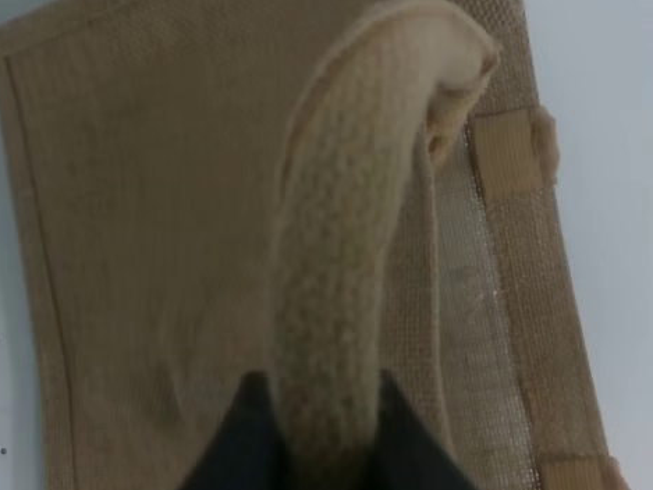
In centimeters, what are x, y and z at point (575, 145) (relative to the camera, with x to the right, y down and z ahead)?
(13.9, -5.6, 48.0)

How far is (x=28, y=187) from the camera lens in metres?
0.46

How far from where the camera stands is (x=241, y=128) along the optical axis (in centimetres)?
41.2

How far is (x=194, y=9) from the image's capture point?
1.384 feet

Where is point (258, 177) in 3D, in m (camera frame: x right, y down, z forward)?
(-0.033, -0.033, 0.408)

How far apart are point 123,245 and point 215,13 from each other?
12.9 cm

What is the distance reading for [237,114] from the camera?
412 millimetres

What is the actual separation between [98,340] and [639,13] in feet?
1.16

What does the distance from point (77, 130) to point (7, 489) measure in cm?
19.7

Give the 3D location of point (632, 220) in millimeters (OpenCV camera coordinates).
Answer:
(167, -14, 476)

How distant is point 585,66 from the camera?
1.598 feet

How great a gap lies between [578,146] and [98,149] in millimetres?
264

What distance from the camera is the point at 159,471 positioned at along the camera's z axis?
431 mm

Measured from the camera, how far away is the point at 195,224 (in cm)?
42.2

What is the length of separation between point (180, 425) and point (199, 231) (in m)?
0.10

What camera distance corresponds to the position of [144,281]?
17.16 inches

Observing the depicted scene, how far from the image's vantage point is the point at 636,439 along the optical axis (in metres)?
0.46

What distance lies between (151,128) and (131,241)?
60mm
